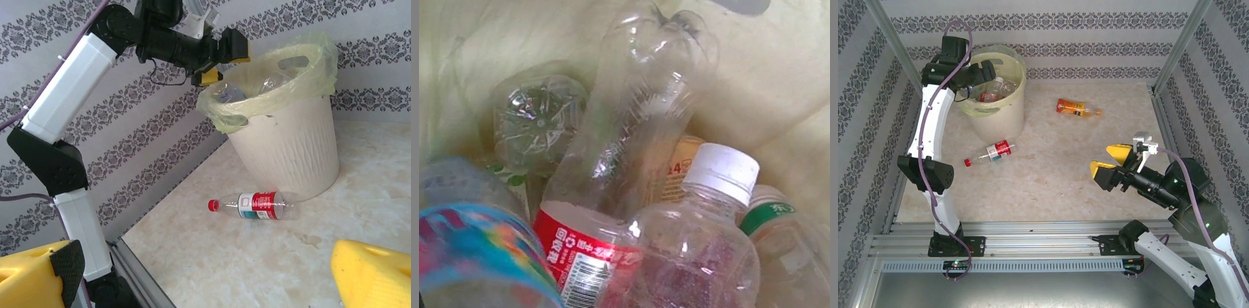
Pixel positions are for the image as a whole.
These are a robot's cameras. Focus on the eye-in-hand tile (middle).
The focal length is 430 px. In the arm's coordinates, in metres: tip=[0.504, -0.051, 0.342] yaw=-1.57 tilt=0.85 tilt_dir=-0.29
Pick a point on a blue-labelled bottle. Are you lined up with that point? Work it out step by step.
Blue-labelled bottle: at (470, 258)
Going straight down, the gripper lands at: (555, 303)
Error right in the image: about -0.038 m
Error up in the image: about 0.012 m
Image right, in the arm's axes = (cos(yaw), sin(yaw)) = (cos(-1.57), sin(-1.57)) = (0.001, -1.000)
Image up, in the arm's axes = (-sin(yaw), cos(yaw)) = (1.000, 0.001)
Move = error right * image right + error up * image up = -0.038 * (0.001, -1.000) + 0.012 * (1.000, 0.001) = (0.012, 0.038) m
Target = tip + move = (0.504, -0.051) + (0.012, 0.038) = (0.516, -0.013) m
Distance to move = sqrt(0.012^2 + 0.038^2) = 0.040 m
Lined up (within 0.02 m)? 0.040 >= 0.02, so no
